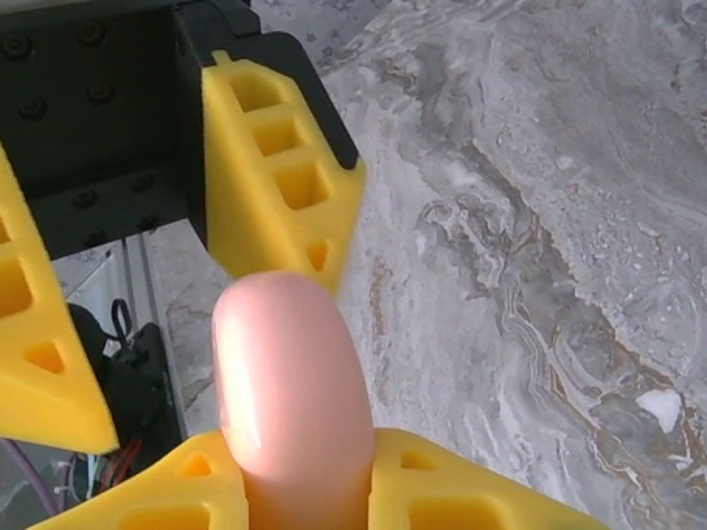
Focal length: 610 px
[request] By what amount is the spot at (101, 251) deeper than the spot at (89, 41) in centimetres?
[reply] 66.1 centimeters.
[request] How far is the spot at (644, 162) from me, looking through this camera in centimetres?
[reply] 39.2 centimeters.
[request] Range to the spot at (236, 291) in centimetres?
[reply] 8.8 centimeters.
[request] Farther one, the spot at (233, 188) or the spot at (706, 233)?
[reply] The spot at (706, 233).
